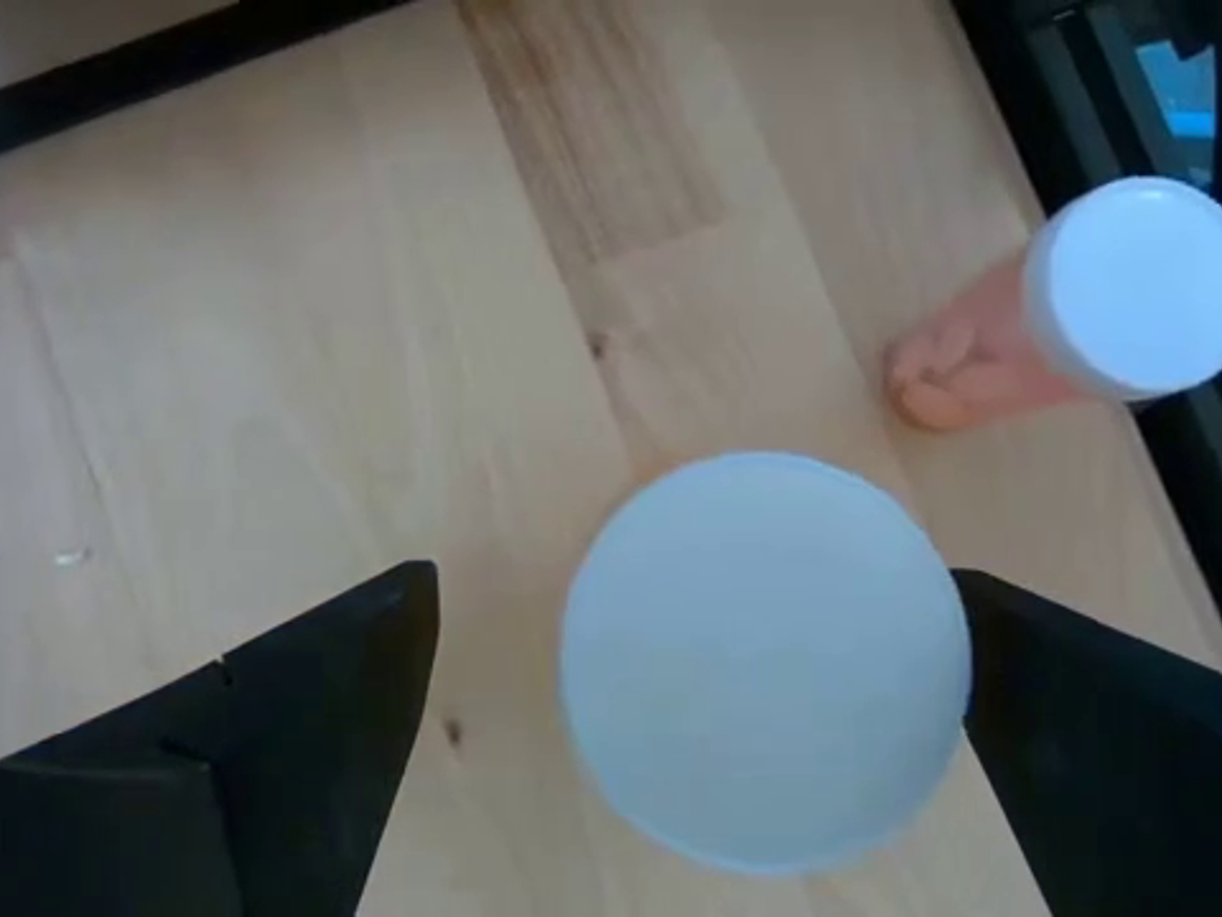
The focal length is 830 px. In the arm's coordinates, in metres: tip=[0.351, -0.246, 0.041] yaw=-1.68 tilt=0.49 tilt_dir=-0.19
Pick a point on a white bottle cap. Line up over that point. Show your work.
White bottle cap: pixel (762, 655)
Going straight down, the gripper lands at: (691, 610)
Error right in the picture ~ 0.004 m
Error up in the picture ~ -0.004 m
Picture right, in the arm's axes = (cos(yaw), sin(yaw)) = (cos(-1.68), sin(-1.68)) = (-0.109, -0.994)
Picture up, in the arm's axes = (-sin(yaw), cos(yaw)) = (0.994, -0.109)
Move = error right * picture right + error up * picture up = 0.004 * (-0.109, -0.994) + (-0.004) * (0.994, -0.109) = (-0.004, -0.004) m
Goal = tip + move = (0.351, -0.246) + (-0.004, -0.004) = (0.347, -0.250) m
Distance to move = sqrt((-0.004)**2 + (-0.004)**2) = 0.006 m
Lined up already (within 0.02 m)? 0.006 < 0.02, so yes
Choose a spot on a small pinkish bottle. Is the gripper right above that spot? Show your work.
Small pinkish bottle: pixel (1116, 291)
Going straight down, the gripper lands at: (691, 610)
Error right in the picture ~ 0.047 m
Error up in the picture ~ 0.037 m
Picture right, in the arm's axes = (cos(yaw), sin(yaw)) = (cos(-1.68), sin(-1.68)) = (-0.109, -0.994)
Picture up, in the arm's axes = (-sin(yaw), cos(yaw)) = (0.994, -0.109)
Move = error right * picture right + error up * picture up = 0.047 * (-0.109, -0.994) + 0.037 * (0.994, -0.109) = (0.032, -0.051) m
Goal = tip + move = (0.351, -0.246) + (0.032, -0.051) = (0.383, -0.297) m
Distance to move = sqrt(0.032**2 + (-0.051)**2) = 0.060 m
Lined up (within 0.02 m)? 0.060 >= 0.02, so no
